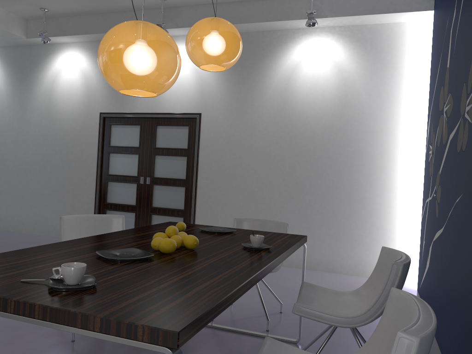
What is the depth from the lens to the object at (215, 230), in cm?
293.1
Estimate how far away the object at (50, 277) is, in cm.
142.0
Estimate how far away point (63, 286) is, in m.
1.39
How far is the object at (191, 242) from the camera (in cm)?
218.8
